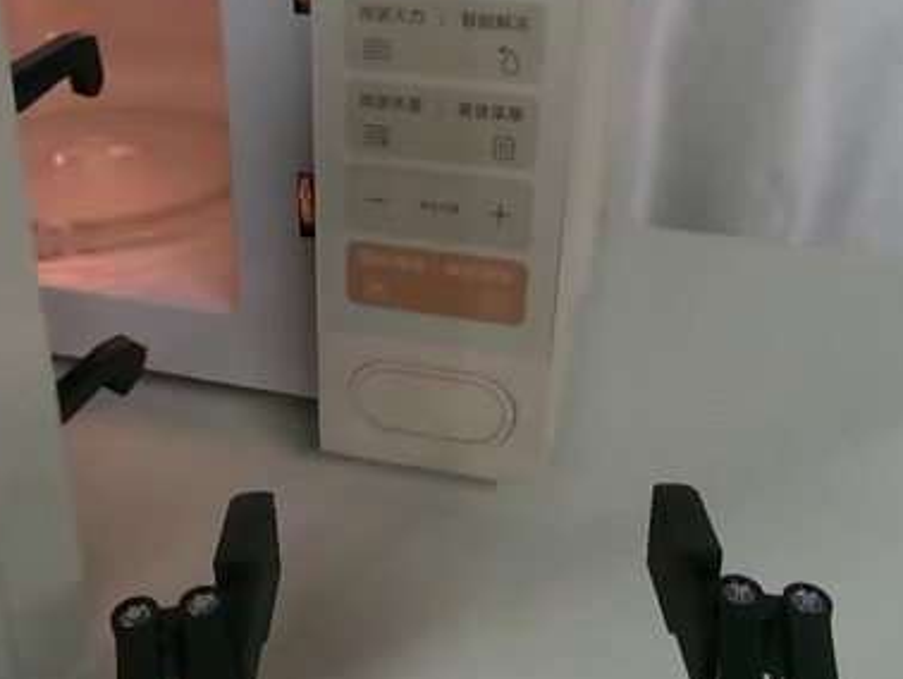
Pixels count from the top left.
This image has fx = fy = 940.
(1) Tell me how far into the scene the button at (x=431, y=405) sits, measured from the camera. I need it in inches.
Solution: Roughly 12.5 in
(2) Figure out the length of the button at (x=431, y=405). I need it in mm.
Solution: Roughly 57 mm
